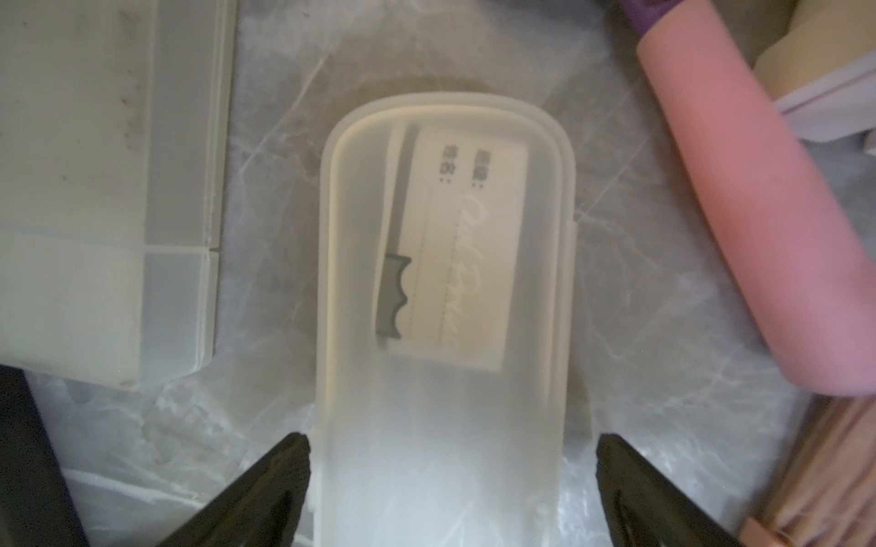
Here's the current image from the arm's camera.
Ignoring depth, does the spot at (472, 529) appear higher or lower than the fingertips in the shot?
Lower.

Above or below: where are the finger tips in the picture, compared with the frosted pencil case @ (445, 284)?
Below.

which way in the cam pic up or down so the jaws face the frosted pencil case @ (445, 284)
Up.

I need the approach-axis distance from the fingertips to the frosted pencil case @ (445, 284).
3.0 cm.

